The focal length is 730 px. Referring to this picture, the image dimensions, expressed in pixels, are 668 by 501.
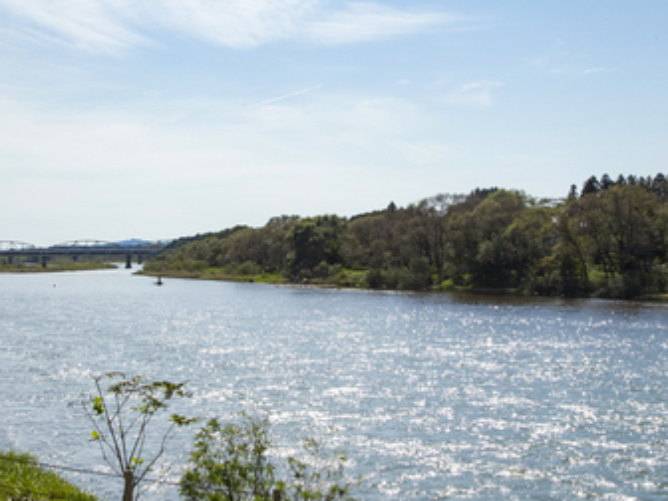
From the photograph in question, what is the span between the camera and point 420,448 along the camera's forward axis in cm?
3179

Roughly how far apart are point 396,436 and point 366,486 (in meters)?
7.82

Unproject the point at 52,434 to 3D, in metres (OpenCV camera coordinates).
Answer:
(-12.65, 8.24, 32.15)

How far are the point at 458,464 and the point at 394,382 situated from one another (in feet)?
60.2

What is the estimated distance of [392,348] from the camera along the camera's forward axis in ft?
211

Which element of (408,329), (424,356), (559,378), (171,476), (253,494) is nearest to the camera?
(253,494)

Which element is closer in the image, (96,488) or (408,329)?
(96,488)

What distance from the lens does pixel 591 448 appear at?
1269 inches

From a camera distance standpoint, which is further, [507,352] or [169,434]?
[507,352]

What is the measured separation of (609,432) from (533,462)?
23.5ft

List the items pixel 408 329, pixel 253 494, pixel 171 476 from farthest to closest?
pixel 408 329
pixel 171 476
pixel 253 494

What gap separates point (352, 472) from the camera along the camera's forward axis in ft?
91.2

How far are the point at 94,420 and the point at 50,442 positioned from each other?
4093mm

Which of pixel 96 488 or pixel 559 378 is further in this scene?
pixel 559 378

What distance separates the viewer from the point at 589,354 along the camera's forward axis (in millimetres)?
60068

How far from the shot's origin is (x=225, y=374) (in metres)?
49.6

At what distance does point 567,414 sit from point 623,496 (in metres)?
13.0

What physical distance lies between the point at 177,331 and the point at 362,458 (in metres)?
49.5

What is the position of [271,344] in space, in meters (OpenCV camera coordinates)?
(-5.86, 8.62, 67.08)

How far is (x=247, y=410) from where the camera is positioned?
3824 centimetres

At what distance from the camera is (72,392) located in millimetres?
41241

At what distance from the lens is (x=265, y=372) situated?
2015 inches

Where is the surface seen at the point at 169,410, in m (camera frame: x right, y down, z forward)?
(-8.46, 8.18, 37.13)
